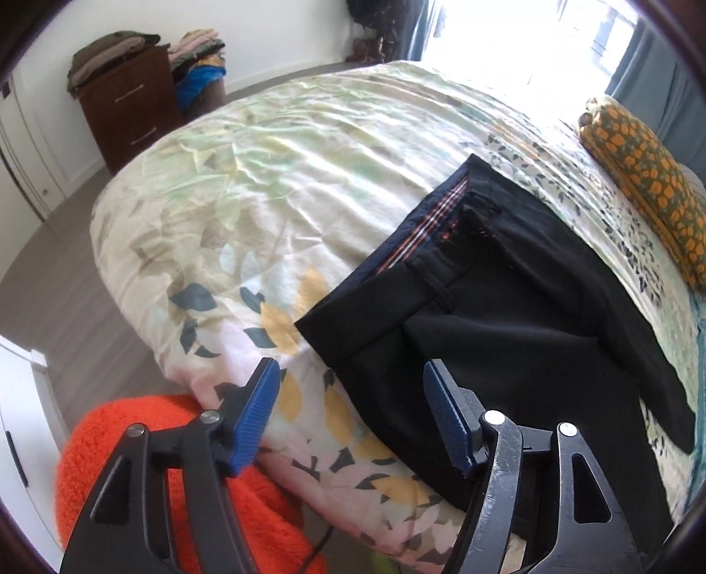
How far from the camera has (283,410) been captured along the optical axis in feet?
0.488

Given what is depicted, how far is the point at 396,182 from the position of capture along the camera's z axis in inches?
11.00

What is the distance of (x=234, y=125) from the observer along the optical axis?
1.011 ft

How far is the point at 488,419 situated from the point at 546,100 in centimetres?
153.9

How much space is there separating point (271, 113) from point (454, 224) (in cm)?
30.9

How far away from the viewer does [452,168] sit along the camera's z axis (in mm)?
317

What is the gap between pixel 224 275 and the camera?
19.3 centimetres

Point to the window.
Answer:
(521, 31)

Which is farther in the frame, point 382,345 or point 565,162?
point 565,162

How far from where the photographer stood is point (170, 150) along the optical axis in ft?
0.899

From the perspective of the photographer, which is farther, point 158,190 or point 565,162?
point 565,162

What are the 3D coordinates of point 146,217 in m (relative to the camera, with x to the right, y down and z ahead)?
(-0.209, -0.079, 0.215)

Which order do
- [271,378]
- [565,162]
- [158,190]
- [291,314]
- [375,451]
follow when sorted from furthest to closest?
[565,162]
[158,190]
[291,314]
[375,451]
[271,378]

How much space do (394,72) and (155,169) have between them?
564mm

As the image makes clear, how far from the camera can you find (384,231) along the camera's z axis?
0.774 feet

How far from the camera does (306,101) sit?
1.183 ft

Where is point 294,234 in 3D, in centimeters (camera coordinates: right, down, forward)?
(-4.7, -4.9, 22.2)

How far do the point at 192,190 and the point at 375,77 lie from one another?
46.5cm
